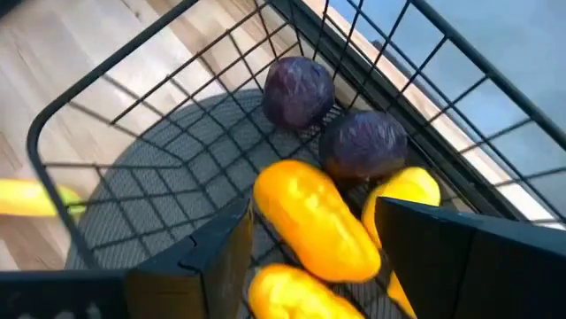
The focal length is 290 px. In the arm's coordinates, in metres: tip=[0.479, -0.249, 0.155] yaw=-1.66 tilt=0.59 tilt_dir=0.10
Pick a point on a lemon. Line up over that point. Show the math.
Lemon: pixel (409, 191)
Going straight down, the gripper lands at: (321, 216)
Offset right in the image: about 0.065 m
Offset up in the image: about 0.018 m
Image right, in the arm's axes = (cos(yaw), sin(yaw)) = (cos(-1.66), sin(-1.66)) = (-0.089, -0.996)
Image up, in the arm's axes = (-sin(yaw), cos(yaw)) = (0.996, -0.089)
Move = offset right * image right + offset up * image up = 0.065 * (-0.089, -0.996) + 0.018 * (0.996, -0.089) = (0.012, -0.066) m
Goal = tip + move = (0.479, -0.249) + (0.012, -0.066) = (0.491, -0.315) m
Distance to move = sqrt(0.012^2 + (-0.066)^2) = 0.067 m
Lined up already (within 0.02 m)? 0.067 >= 0.02, so no
